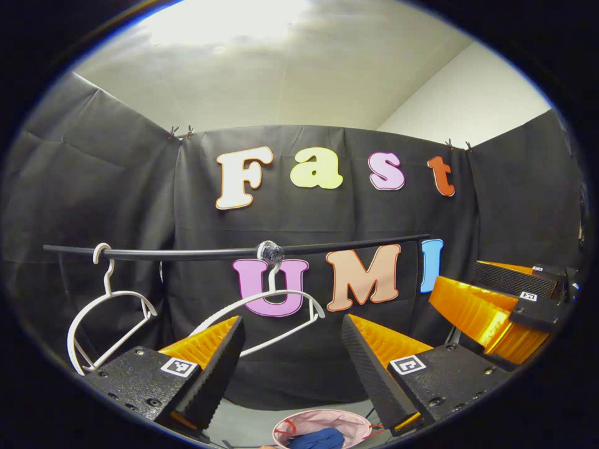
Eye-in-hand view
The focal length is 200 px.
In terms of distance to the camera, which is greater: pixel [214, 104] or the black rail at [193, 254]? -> pixel [214, 104]
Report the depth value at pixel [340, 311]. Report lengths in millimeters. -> 708
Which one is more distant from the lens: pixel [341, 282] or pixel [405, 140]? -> pixel [405, 140]
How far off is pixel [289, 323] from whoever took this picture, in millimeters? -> 695
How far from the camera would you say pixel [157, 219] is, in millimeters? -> 663
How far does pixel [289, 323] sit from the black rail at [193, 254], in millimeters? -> 609
